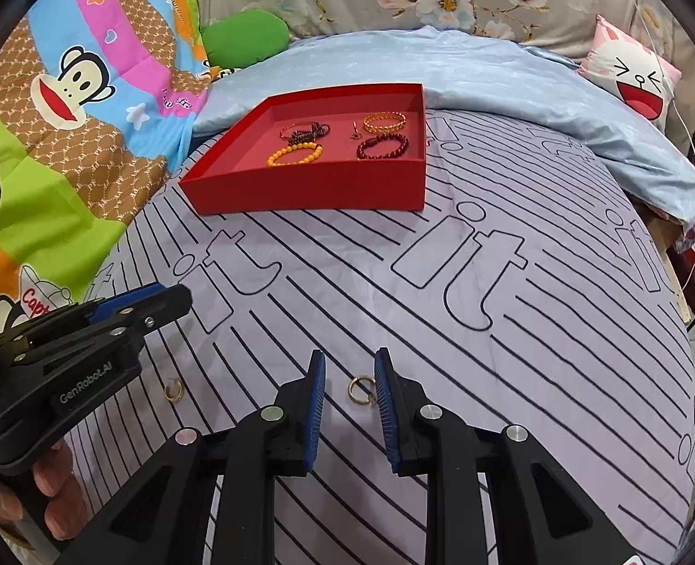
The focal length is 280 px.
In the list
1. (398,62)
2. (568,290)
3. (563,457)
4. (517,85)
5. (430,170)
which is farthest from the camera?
(398,62)

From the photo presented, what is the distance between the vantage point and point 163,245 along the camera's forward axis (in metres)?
0.27

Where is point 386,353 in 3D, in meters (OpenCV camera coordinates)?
(0.016, 0.030, 0.116)

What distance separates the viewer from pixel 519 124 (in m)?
0.32

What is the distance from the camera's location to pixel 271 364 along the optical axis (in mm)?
173

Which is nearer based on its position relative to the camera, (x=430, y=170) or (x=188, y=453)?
(x=188, y=453)

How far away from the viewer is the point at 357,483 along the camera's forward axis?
12.4 centimetres

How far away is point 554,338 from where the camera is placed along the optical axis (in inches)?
5.80

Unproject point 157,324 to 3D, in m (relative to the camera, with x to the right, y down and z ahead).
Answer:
(-0.099, 0.021, 0.123)

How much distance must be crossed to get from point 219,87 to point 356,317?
0.75 meters

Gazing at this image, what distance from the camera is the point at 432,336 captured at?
0.547 ft

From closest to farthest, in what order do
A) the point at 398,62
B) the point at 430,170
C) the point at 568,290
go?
the point at 568,290, the point at 430,170, the point at 398,62

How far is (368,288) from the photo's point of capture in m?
0.19

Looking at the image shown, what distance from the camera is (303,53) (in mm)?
686

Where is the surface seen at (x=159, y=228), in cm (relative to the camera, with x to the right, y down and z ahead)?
(-23.1, -6.8, 28.9)

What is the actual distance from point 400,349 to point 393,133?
278 millimetres

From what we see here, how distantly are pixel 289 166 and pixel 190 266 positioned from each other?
5.16 inches

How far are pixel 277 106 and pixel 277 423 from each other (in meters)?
0.46

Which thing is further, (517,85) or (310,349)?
(517,85)

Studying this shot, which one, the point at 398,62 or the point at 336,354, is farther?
the point at 398,62

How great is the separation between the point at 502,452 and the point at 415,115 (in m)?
0.41

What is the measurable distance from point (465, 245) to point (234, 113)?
44.1cm

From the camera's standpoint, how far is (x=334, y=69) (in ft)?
1.54
